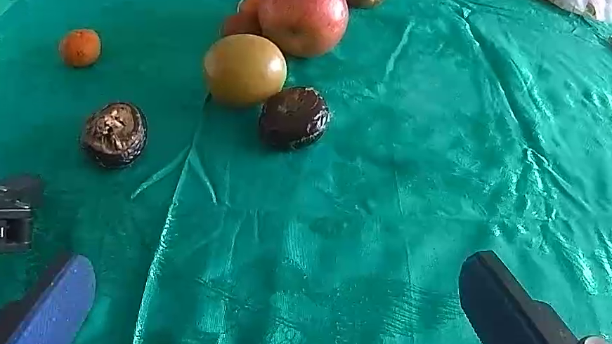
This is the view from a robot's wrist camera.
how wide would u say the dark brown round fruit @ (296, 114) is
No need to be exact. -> 0.04 m.
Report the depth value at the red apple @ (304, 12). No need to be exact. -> 0.29 m.
